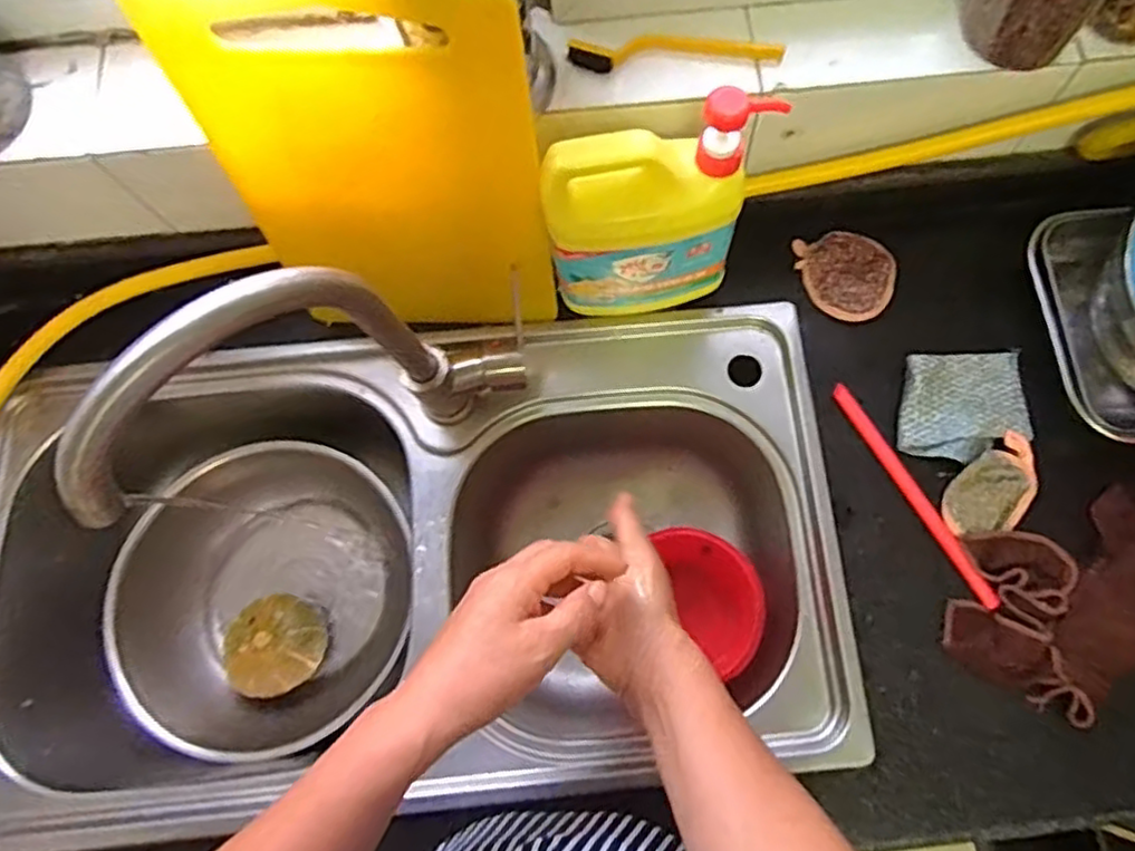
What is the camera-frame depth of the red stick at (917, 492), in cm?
64.2
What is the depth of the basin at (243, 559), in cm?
74.3
